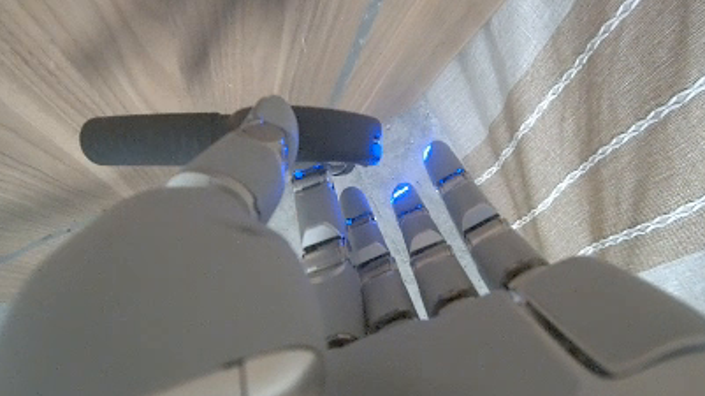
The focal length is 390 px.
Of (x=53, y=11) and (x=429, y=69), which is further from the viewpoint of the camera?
(x=429, y=69)

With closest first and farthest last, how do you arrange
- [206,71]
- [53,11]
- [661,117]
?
[53,11] < [206,71] < [661,117]

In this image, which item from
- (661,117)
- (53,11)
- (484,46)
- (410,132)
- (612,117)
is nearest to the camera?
(53,11)

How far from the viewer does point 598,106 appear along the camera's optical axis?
475 millimetres

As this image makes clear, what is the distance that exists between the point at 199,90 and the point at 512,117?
461 mm

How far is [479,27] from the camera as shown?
1.840 ft

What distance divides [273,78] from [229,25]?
10.3 centimetres

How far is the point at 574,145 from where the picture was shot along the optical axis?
0.536 metres

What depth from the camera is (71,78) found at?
0.795 ft

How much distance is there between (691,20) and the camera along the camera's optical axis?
1.161 ft

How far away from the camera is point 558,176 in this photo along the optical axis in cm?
57.7

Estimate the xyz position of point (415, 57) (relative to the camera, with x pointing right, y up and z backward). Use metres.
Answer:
(0.087, 0.172, -0.533)

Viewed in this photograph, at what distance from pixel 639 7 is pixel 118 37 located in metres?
0.461

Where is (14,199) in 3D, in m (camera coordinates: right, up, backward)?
(-0.261, -0.003, -0.332)

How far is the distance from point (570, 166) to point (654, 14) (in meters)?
0.216

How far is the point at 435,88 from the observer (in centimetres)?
74.7

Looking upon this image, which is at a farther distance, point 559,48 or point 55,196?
point 559,48

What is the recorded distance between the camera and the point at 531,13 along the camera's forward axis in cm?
50.4

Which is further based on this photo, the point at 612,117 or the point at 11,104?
the point at 612,117

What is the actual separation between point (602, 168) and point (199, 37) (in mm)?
497

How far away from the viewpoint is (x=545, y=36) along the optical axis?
1.653ft

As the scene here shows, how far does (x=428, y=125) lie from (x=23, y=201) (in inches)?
25.97

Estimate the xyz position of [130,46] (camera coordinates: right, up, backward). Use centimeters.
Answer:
(-12.5, 7.9, -24.3)
